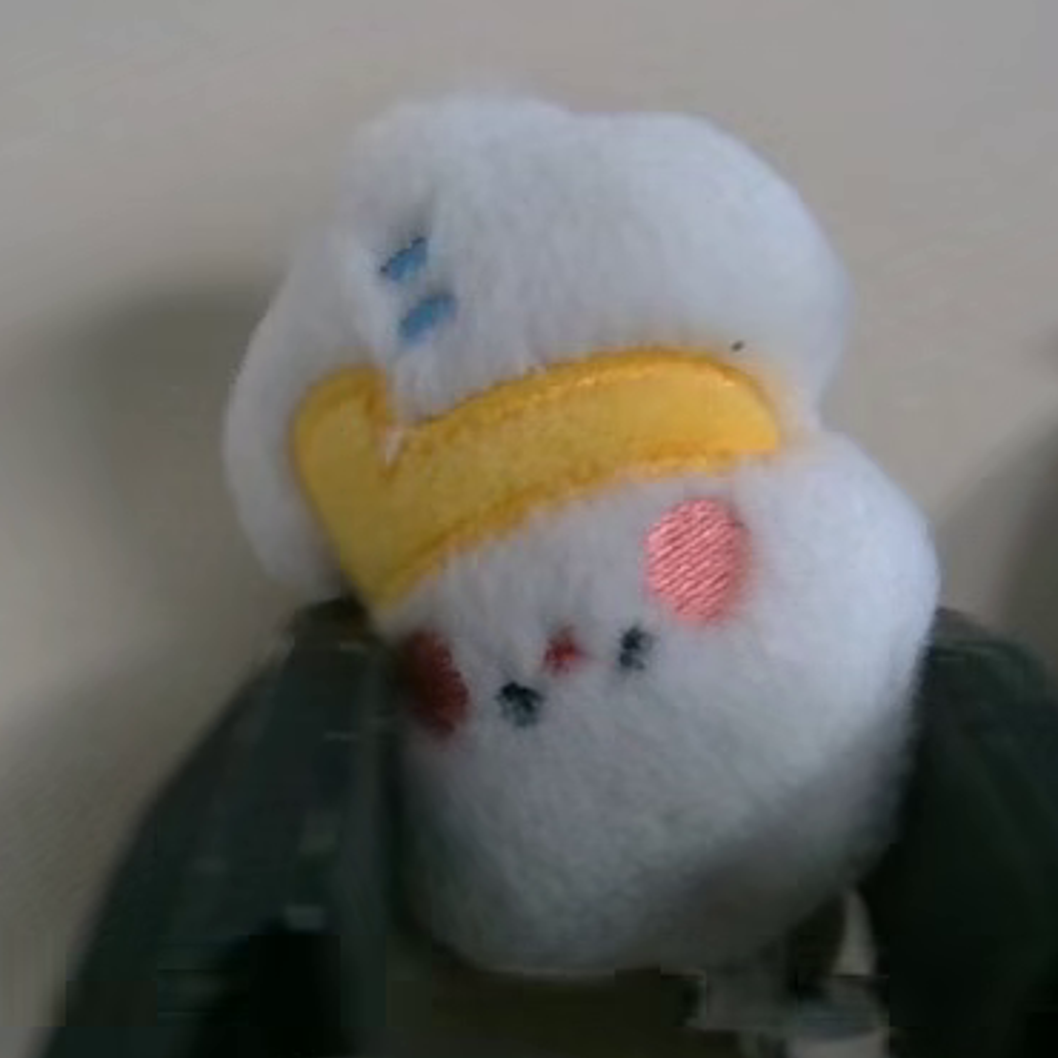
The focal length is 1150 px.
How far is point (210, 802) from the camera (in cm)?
6.8
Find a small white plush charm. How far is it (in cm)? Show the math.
Position in the image: (527, 424)
Edge pixels: (445, 100), (728, 961)
Apparent size = sqrt((728 - 445)**2 + (961 - 100)**2) = 906 px
Physical size ~ 6.9 cm
Distance from the camera = focal length * physical size / apparent size = 1150 * 6.9 / 906 = 8.8 cm
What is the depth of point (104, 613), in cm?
10.5
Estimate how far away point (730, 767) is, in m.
0.076
